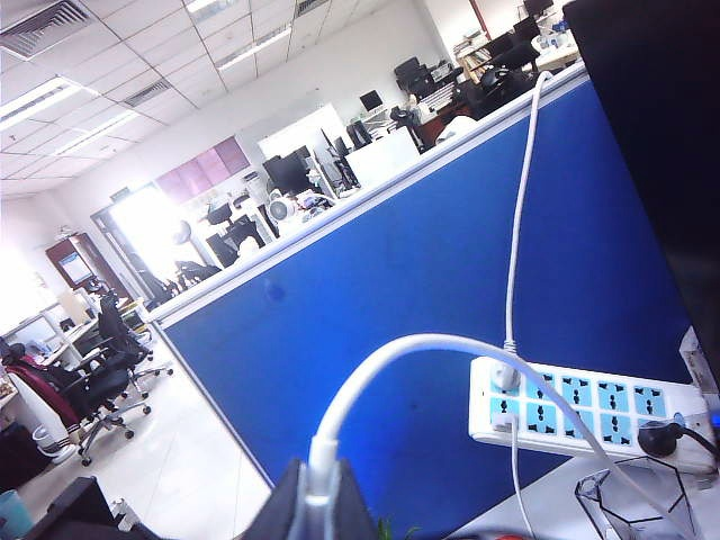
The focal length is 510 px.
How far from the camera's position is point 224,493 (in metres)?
2.569

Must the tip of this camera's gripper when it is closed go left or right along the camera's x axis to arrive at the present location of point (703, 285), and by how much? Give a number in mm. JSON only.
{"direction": "right", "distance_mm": 259}

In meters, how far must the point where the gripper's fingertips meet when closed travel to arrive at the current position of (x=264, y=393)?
0.537

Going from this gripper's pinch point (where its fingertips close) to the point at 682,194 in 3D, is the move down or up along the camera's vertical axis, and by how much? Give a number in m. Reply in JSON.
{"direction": "up", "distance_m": 0.088}

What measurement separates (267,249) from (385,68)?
6738 mm

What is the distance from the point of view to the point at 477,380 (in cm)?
61.7

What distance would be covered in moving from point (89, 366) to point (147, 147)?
3.069 m

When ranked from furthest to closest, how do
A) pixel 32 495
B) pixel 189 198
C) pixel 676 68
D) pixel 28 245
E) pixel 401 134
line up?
pixel 189 198 → pixel 28 245 → pixel 32 495 → pixel 401 134 → pixel 676 68

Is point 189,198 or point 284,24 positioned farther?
point 189,198

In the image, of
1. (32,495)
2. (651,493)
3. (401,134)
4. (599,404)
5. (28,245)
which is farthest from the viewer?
(28,245)

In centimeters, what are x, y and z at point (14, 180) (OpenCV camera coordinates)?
(-372.3, -92.6, 541.9)

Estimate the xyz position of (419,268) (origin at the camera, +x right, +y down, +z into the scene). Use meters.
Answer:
(0.063, 0.000, 0.613)

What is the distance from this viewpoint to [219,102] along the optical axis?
255.66 inches

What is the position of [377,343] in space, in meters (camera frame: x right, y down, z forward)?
(0.013, 0.092, 0.622)

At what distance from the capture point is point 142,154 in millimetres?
6393

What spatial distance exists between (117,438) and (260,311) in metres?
4.169

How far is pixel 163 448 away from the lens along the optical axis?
3.458 m

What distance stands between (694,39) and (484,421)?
0.437 metres

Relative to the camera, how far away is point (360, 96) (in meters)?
6.777

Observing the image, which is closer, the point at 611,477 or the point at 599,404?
the point at 611,477

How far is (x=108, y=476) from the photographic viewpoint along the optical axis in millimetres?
3479

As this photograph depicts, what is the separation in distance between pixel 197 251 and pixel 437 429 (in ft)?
10.009

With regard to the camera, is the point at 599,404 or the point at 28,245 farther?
the point at 28,245

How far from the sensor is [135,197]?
6.233m

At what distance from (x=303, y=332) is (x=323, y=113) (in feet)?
21.286

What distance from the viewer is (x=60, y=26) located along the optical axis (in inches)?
127.70

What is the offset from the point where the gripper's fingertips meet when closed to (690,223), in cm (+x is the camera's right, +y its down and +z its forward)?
(23.4, -6.8, 26.2)
